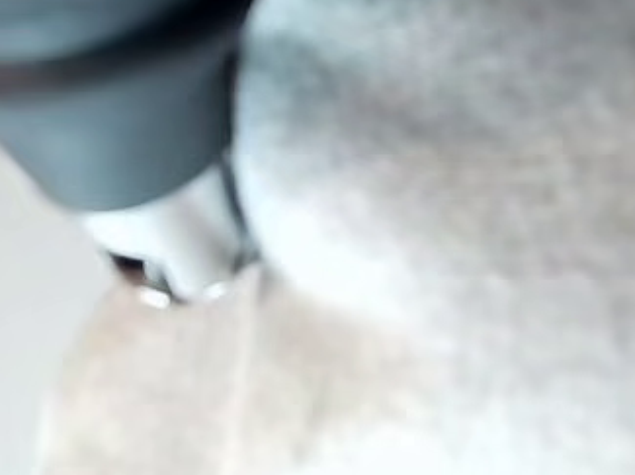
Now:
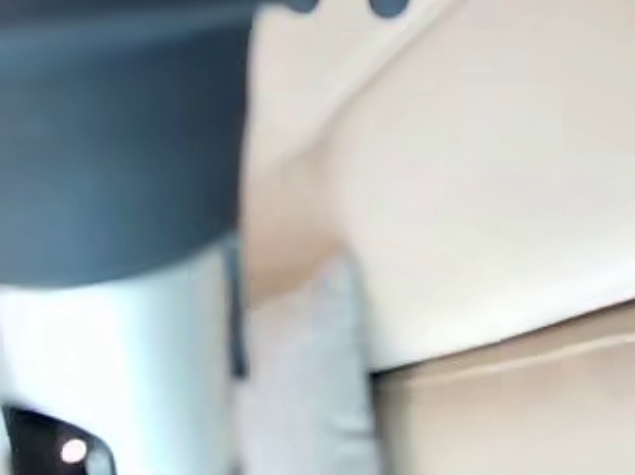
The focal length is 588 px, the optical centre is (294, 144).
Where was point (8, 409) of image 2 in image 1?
on the gripper
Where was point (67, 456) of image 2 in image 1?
moved
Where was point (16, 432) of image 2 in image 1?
on the gripper
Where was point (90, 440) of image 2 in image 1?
moved
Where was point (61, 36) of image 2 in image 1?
moved
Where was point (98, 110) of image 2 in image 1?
moved
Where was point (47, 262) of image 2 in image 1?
moved
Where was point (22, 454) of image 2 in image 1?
on the gripper
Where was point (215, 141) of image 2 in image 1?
on the gripper
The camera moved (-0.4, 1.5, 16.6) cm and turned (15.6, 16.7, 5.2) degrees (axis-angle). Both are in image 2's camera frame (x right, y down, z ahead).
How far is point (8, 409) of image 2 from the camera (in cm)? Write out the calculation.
In image 1: it moves with the camera, so can't triangulate
Estimated depth: about 6.6 cm
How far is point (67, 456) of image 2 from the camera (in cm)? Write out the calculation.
In image 1: it moved, so can't triangulate
Estimated depth: about 6.8 cm
